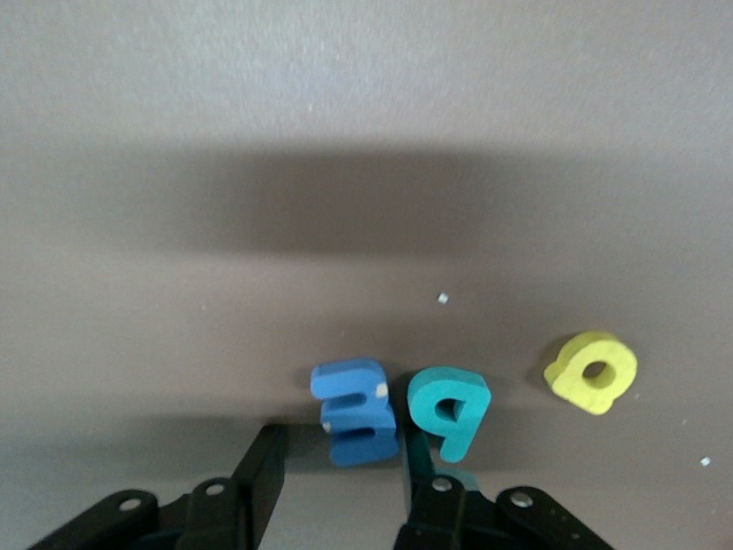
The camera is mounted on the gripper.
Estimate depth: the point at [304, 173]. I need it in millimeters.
127 millimeters.
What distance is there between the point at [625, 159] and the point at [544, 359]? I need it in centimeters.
6.8 centimeters.
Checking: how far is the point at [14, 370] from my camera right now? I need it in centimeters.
14.3 centimeters.
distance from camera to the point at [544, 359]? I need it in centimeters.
15.1 centimeters.
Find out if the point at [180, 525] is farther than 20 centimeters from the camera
No.
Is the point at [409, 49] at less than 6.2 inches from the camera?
Yes.
